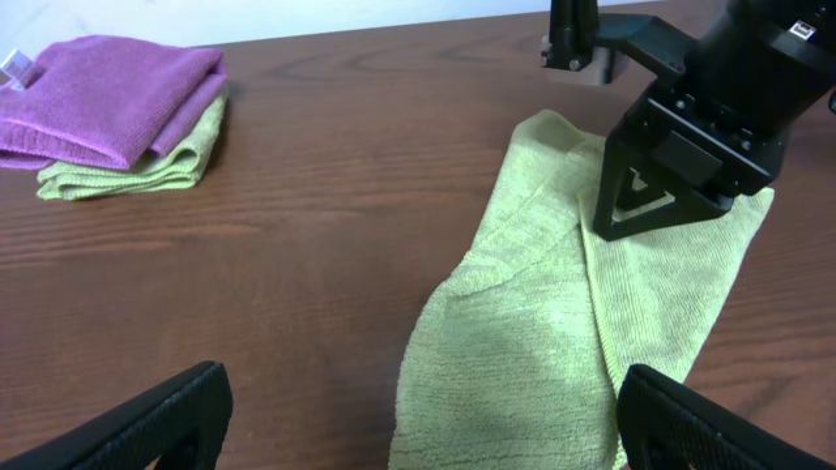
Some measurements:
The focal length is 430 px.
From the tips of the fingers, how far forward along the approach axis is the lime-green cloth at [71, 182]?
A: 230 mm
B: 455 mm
A: 230 mm
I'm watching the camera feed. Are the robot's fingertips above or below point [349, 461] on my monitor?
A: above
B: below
A: above
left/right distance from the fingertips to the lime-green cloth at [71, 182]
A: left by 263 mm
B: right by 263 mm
A: left by 263 mm
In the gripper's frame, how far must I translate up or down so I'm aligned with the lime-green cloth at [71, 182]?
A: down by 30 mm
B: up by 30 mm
A: down by 30 mm
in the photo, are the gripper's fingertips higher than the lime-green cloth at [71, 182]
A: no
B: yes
A: no
